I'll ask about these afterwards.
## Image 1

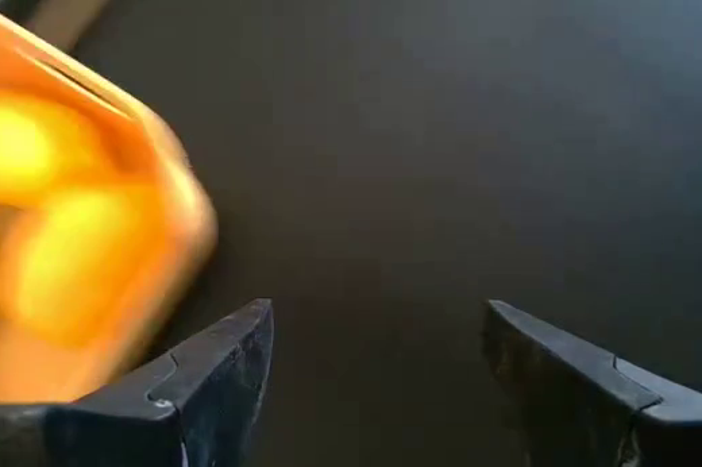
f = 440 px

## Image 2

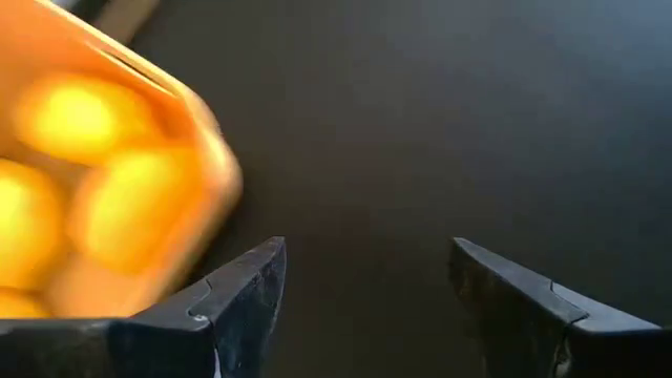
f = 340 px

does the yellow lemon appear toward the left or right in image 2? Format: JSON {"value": "left"}
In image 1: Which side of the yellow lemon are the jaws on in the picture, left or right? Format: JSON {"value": "right"}
